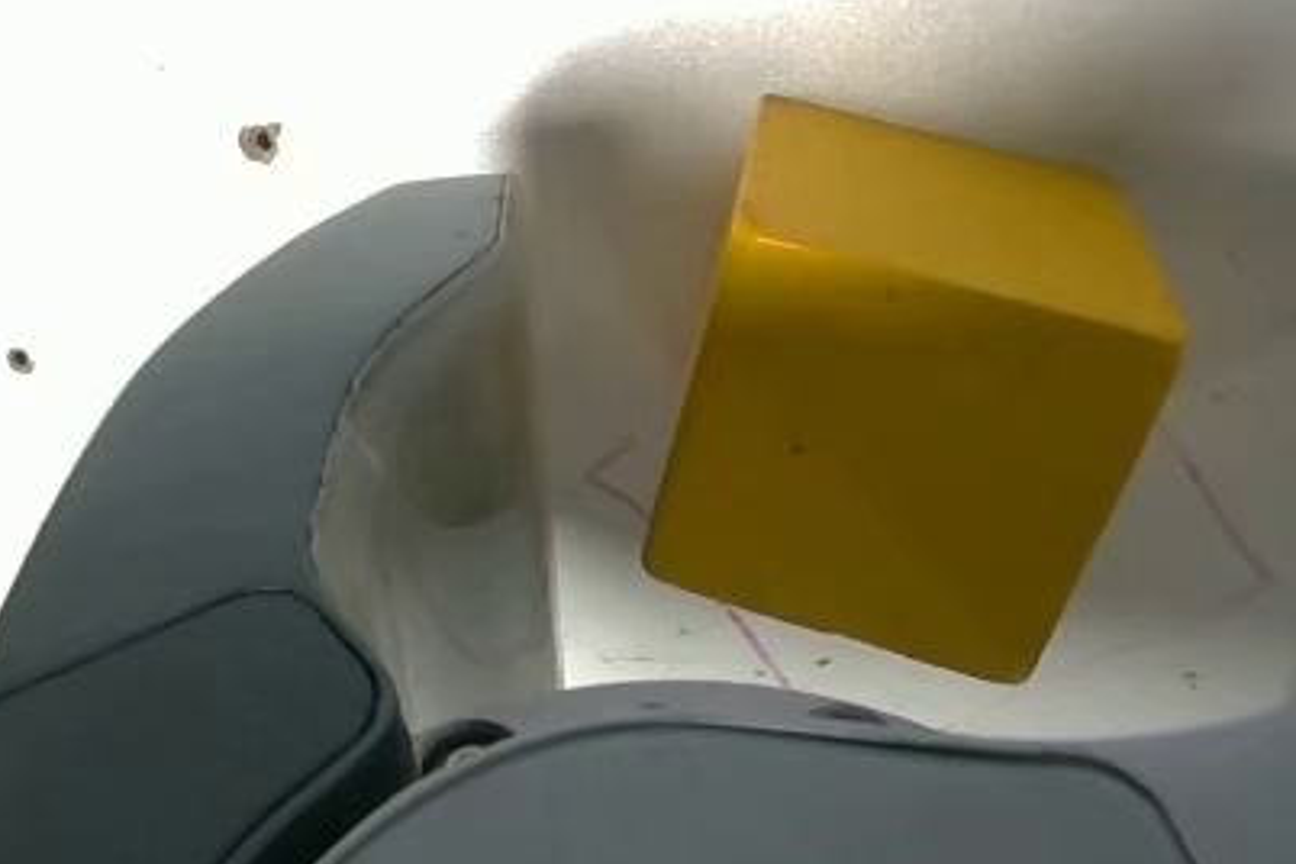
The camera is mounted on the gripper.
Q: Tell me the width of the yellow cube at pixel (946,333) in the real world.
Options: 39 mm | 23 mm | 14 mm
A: 39 mm
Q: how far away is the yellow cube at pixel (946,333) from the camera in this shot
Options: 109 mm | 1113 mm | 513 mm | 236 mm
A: 109 mm
